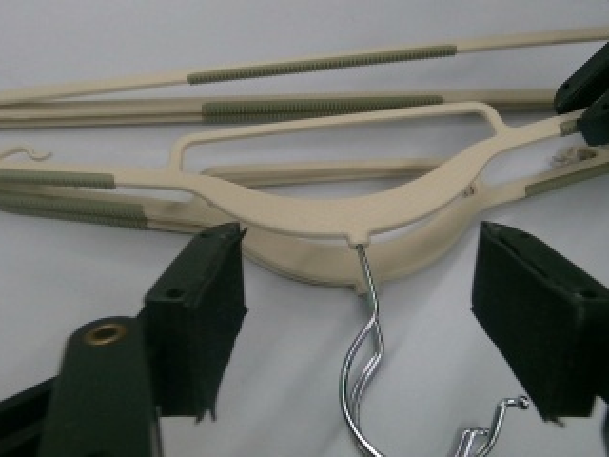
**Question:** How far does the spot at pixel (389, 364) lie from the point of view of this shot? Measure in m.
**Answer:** 0.17

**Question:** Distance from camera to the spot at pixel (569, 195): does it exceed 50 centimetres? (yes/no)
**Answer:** no

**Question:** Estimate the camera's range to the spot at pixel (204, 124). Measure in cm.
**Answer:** 25

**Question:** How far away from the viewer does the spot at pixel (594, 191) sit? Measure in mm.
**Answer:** 237

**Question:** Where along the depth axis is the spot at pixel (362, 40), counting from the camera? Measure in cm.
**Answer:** 31

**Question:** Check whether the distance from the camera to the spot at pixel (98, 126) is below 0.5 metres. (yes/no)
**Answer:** yes

